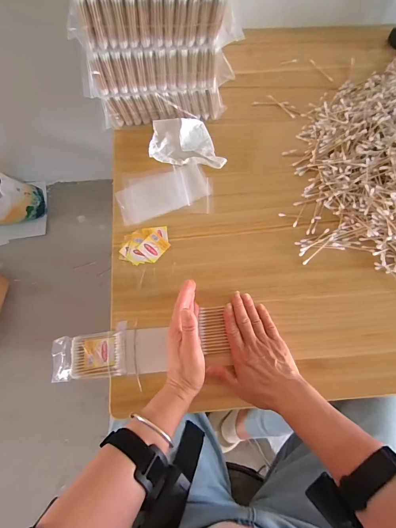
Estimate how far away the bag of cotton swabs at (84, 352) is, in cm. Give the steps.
Endpoints: (52, 359), (124, 351)
Physical span ≈ 11.2 cm
Span in pixels = sqrt((124 - 52)^2 + (359 - 351)^2) = 72 px
Focal length ≈ 290 px
Depth = focal length * physical span / span in pixels = 290 * 11.2 / 72 = 45.1 cm
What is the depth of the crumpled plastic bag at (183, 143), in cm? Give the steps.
Endpoints: (148, 153), (226, 159)
Physical span ≈ 15.4 cm
Span in pixels = sqrt((226 - 148)^2 + (159 - 153)^2) = 78 px
Depth = focal length * physical span / span in pixels = 290 * 15.4 / 78 = 57.3 cm
